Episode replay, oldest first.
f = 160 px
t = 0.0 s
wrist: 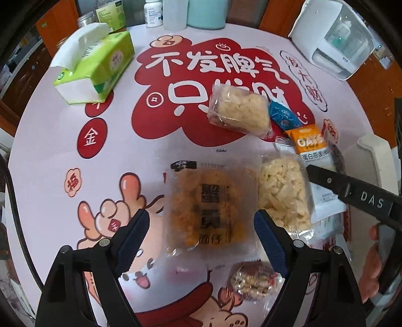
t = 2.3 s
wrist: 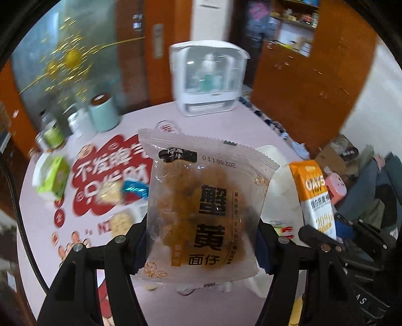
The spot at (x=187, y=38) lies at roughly 45.3 centimetres from the camera.
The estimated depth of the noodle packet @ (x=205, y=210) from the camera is 8.4 centimetres.
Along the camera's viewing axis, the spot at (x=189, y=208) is 8.3 centimetres out.
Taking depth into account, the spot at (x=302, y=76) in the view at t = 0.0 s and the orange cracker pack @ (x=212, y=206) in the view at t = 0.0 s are 38.9 centimetres apart.
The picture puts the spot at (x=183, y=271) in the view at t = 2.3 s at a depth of 7.7 centimetres.
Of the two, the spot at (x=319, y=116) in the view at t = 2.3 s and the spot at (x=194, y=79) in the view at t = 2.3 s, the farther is the spot at (x=319, y=116) in the view at t = 2.3 s.
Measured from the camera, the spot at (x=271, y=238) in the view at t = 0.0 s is 8.0 centimetres away.
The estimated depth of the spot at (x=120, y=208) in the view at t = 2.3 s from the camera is 35.4 centimetres.
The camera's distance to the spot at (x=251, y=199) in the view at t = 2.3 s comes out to 9.4 centimetres.
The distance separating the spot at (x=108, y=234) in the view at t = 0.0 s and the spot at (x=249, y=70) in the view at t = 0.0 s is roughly 34.9 centimetres.
